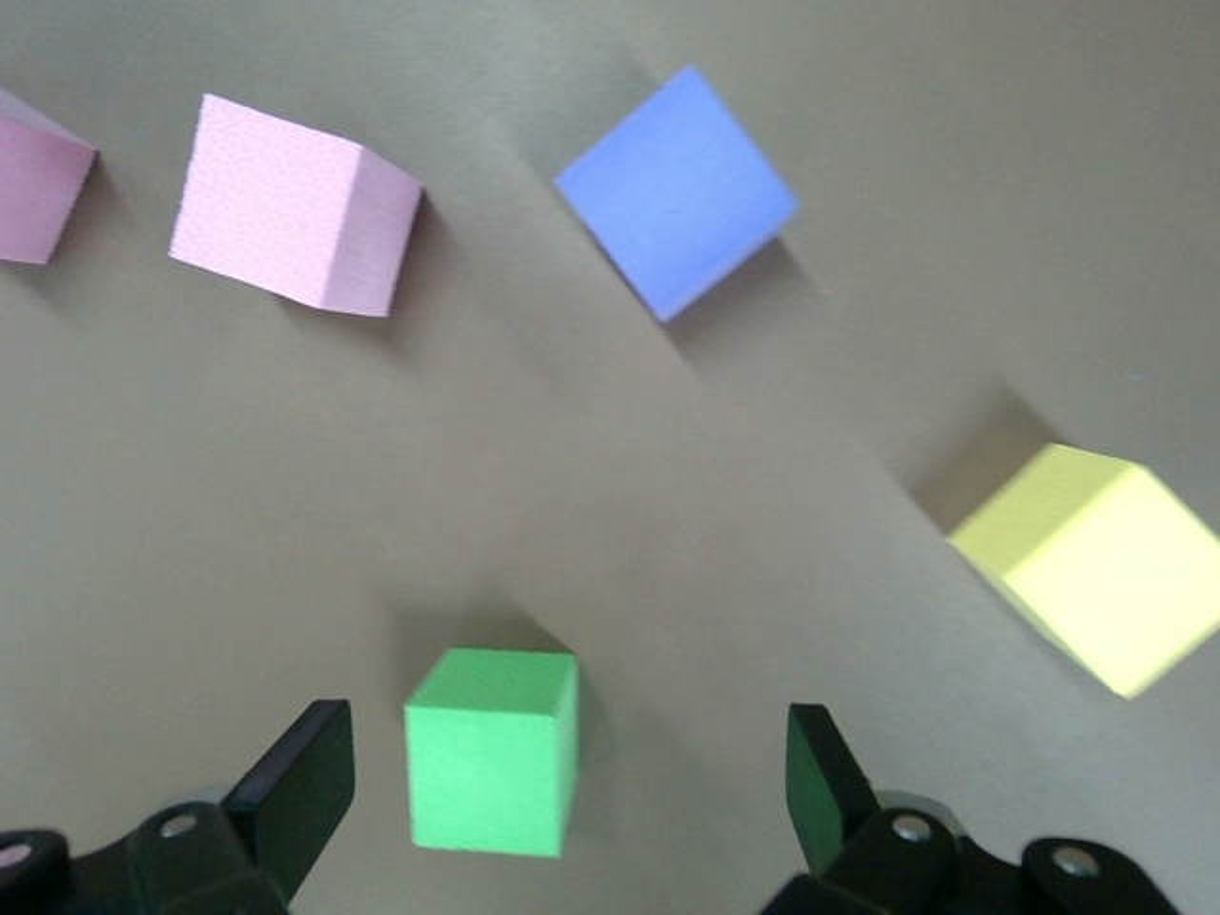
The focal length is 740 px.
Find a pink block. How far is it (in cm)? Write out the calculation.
Pixel: (294, 210)
Opposite edges: (268, 289), (320, 132)
Size in the image = √((320 - 268)² + (289 - 132)²) = 165 px
Actual size ≈ 5.9 cm
Distance = focal length × actual size / size in the image = 740 × 5.9 / 165 = 26.5 cm
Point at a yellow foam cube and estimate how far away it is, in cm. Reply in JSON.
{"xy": [1091, 548], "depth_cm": 25.5}
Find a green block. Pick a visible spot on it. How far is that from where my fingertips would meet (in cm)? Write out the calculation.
Where the fingertips would meet: pixel (569, 745), depth ≈ 16.4 cm
Green block: pixel (492, 752), depth ≈ 29.0 cm
Forward = object depth - fingertip depth = 29.0 - 16.4 = 12.6 cm
Right of the fingertips ≈ -3.8 cm
Down from the fingertips ≈ 5.0 cm
Total distance = √(forward² + right² + down²) = √(12.6² + (-3.8)² + 5.0²) = 14.1 cm
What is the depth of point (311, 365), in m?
0.33
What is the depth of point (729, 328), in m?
0.32
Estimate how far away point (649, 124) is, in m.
0.25
